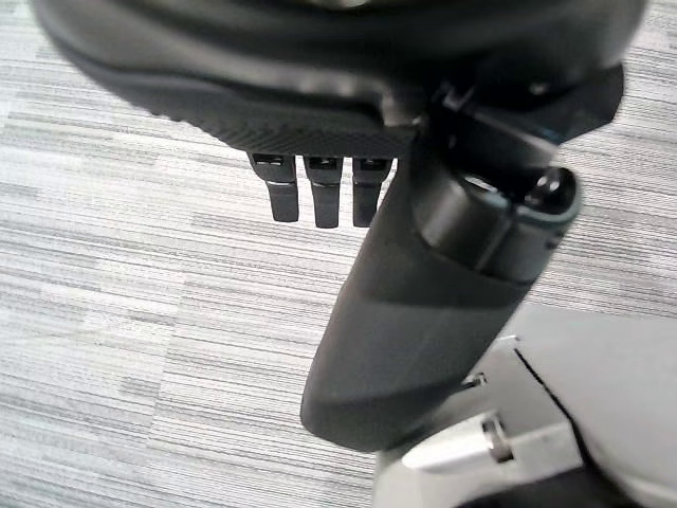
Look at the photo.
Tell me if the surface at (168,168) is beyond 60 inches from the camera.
No.
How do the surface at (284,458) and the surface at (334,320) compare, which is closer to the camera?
The surface at (334,320).
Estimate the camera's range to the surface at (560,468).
3.3 inches.
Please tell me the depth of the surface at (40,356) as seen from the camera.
25.4 inches.
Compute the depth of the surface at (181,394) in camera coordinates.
24.7 inches.
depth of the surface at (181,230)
25.9 inches.
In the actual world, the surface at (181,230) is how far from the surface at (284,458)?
19.5 inches.
